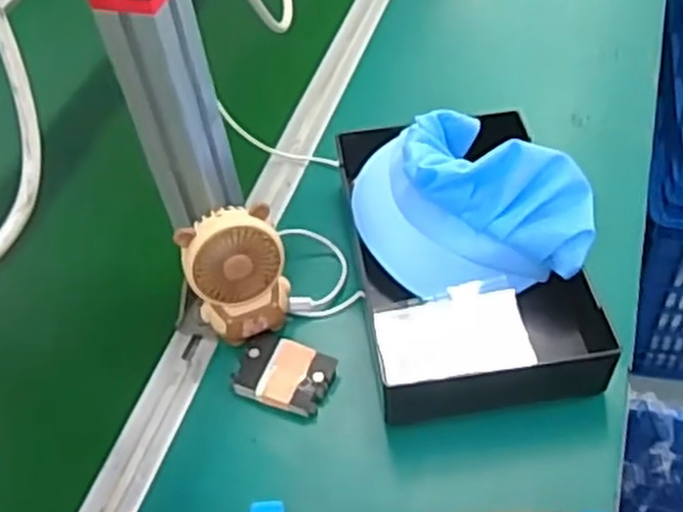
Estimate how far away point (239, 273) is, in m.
0.547
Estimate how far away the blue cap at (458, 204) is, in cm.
62.2
